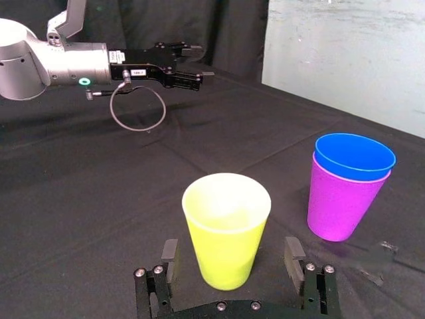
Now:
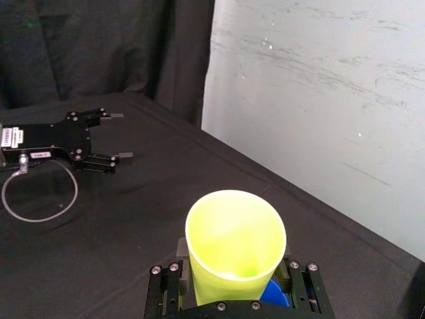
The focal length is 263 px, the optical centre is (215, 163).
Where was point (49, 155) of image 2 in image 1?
[144, 73]
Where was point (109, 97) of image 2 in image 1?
hidden
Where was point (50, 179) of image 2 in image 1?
[135, 117]
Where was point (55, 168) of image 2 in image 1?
[139, 108]
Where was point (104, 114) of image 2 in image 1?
[185, 46]
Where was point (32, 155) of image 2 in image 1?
[132, 72]
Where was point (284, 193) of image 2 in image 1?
[356, 123]
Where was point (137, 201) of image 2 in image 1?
[213, 129]
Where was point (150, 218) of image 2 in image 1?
[227, 139]
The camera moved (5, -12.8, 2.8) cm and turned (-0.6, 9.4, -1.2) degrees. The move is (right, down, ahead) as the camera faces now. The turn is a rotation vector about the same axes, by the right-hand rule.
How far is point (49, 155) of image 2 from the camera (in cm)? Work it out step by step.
In image 1: (144, 73)
Lens distortion: small
With the camera's turn undone = (144, 73) rotated by (0.6, -9.4, 1.2) degrees = (97, 62)
Parallax in y = 62 - 155 = -93 px
Pixels from centre = 62 - 163 = -101 px
Depth = (focal length * move down - pixels from centre * move ahead) / parallax = (263 * (-12.8) - (-101) * 2.8) / (-93) = (-3366.4 - (-282.8)) / (-93) = -3083.6 / (-93) = 33.2 cm
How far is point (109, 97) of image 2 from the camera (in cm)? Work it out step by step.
In image 1: hidden, so can't triangulate
Depth by eye: about 77.6 cm
